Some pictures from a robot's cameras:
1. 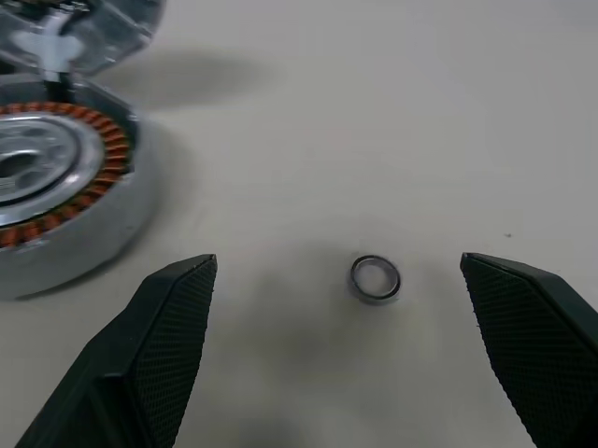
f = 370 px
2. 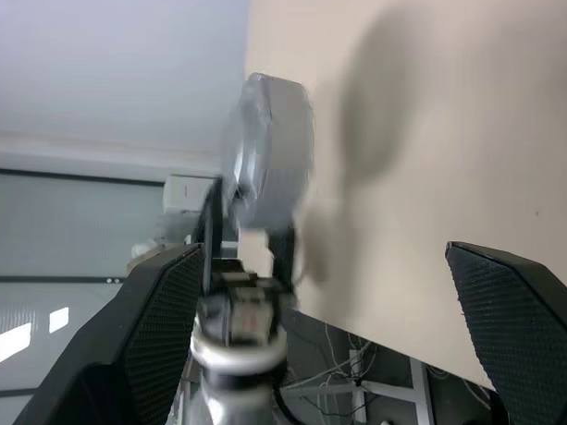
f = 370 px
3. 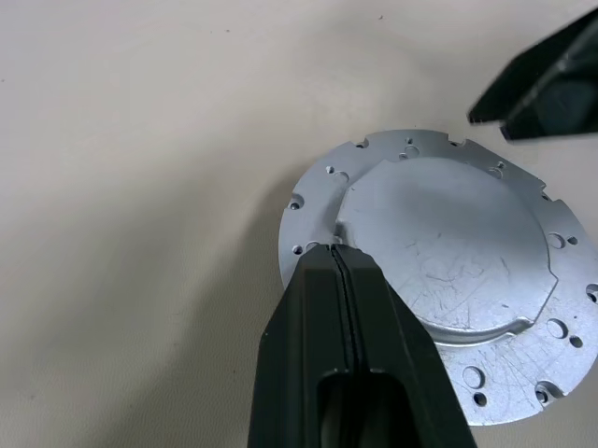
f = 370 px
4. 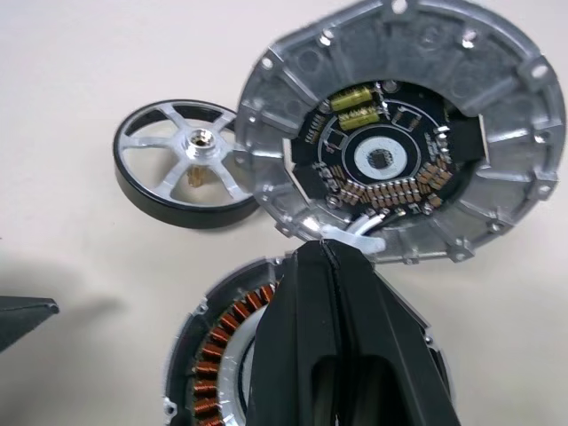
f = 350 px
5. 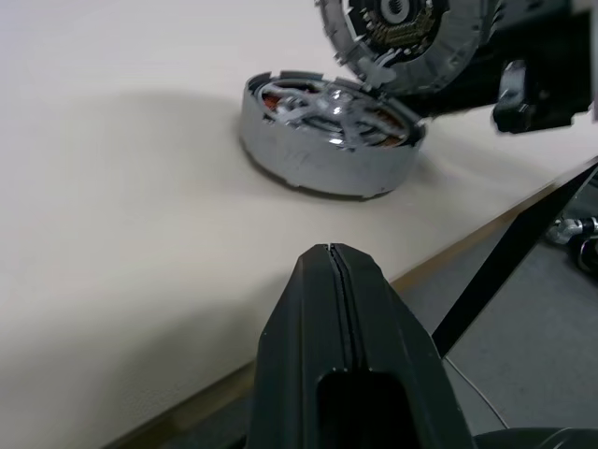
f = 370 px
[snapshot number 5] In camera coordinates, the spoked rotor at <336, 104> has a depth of 167 mm.
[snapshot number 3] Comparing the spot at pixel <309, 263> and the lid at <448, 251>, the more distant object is the lid at <448, 251>.
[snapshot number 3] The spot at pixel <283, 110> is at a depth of 175 mm.
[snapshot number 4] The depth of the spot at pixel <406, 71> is 88 mm.
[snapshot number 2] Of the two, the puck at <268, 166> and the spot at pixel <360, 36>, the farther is the spot at pixel <360, 36>.
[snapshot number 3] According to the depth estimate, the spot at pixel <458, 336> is 94 mm from the camera.
